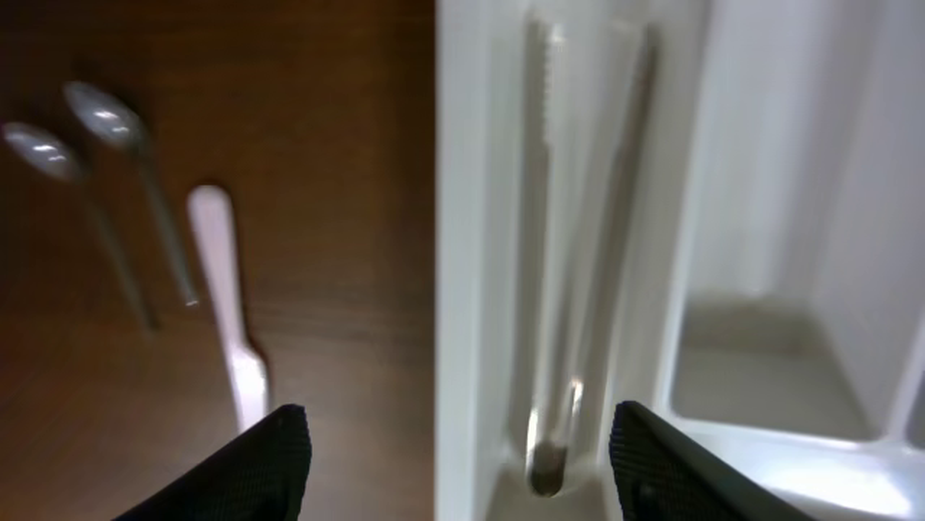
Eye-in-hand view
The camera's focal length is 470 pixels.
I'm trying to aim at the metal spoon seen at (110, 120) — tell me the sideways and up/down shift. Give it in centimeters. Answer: Needs 19.2 cm to the left and 3.0 cm up to point at the metal spoon seen at (110, 120).
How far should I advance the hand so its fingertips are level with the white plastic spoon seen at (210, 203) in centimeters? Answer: 17.6 cm forward.
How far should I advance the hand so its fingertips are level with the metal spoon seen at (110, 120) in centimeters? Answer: 18.9 cm from the fingertips.
